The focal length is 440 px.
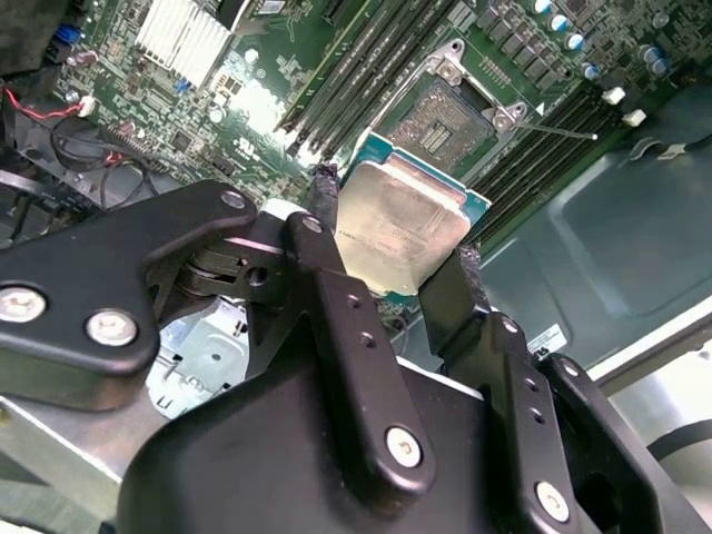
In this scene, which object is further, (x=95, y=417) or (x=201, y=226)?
(x=201, y=226)

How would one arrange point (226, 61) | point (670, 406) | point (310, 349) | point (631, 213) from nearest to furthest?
point (310, 349) → point (631, 213) → point (226, 61) → point (670, 406)

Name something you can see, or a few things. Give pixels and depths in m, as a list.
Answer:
- locking lever [556, 130]: 0.277 m
- cpu [403, 223]: 0.143 m

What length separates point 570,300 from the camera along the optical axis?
0.779ft

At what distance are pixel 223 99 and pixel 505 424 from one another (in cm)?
27.2

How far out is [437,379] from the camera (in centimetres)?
9.1

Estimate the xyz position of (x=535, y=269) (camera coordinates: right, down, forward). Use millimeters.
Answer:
(114, 3, 278)

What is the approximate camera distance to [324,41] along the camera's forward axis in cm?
26.3

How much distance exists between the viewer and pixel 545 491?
6.9 cm

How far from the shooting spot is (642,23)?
0.245 m

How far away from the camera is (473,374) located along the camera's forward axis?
10.9 cm

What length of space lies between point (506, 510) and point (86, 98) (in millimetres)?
336

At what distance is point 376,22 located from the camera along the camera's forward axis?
253 mm

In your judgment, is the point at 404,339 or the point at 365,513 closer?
the point at 365,513

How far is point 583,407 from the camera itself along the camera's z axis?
101 millimetres

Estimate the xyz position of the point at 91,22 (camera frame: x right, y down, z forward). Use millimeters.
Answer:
(-161, -149, 268)

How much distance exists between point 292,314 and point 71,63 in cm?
29.0

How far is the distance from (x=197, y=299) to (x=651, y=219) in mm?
231
